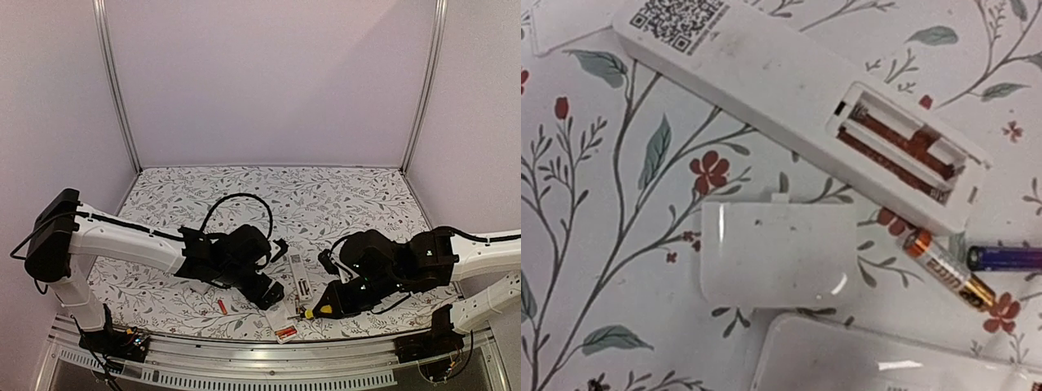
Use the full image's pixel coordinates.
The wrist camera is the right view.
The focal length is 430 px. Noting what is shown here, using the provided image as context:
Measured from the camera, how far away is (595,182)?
153mm

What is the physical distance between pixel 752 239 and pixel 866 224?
45 mm

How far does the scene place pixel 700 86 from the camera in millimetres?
150

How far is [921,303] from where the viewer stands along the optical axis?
0.158 meters

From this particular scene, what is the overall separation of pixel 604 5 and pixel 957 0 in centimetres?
16.2

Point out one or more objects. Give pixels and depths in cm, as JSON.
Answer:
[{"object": "gold battery", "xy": [944, 268], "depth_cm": 15.2}, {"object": "dark battery", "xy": [1012, 257], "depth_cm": 15.6}]

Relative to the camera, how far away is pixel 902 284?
15.9cm

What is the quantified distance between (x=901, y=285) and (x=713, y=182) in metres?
0.081

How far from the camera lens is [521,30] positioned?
16.0 centimetres

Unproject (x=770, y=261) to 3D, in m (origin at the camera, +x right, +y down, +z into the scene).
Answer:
(-0.004, 0.022, 0.145)

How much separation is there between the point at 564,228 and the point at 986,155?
0.522ft

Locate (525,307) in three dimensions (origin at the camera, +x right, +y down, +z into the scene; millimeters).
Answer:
(-97, 42, 142)

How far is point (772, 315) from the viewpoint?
15.2 cm

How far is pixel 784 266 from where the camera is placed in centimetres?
14.5

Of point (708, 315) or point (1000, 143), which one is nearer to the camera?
point (708, 315)

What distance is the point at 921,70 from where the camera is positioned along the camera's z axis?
174mm
